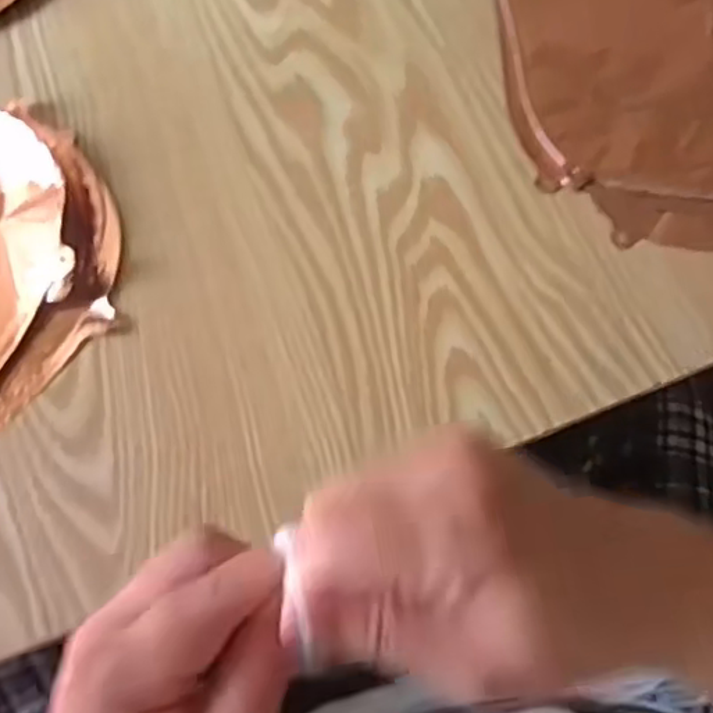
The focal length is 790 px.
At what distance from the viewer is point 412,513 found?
22.6 centimetres

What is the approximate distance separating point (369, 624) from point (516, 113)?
297 millimetres

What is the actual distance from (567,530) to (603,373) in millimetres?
157

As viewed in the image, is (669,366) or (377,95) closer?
(669,366)

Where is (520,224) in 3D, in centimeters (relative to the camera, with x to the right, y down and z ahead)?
(8.7, -7.2, 41.4)

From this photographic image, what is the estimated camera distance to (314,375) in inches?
15.50

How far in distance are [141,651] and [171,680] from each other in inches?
0.47

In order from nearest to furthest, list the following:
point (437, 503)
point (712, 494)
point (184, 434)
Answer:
point (437, 503) < point (184, 434) < point (712, 494)

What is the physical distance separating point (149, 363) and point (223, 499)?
76mm

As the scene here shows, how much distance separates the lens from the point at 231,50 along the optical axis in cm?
44.7

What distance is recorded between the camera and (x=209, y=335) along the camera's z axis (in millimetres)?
399

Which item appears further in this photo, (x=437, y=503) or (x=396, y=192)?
(x=396, y=192)

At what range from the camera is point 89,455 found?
15.17 inches

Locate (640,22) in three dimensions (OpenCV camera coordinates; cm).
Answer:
(16.8, -19.7, 43.7)

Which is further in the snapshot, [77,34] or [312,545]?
[77,34]

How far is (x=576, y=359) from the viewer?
39.5 cm

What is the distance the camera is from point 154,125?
17.05 inches

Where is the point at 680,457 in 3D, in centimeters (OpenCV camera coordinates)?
(23.8, 6.8, 60.9)

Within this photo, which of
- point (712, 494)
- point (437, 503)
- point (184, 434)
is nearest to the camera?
point (437, 503)

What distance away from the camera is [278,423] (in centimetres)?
38.9

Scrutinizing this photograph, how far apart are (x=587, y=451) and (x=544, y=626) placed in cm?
42.0

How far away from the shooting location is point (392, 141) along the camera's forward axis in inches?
16.85

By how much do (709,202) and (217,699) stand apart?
1.084 feet
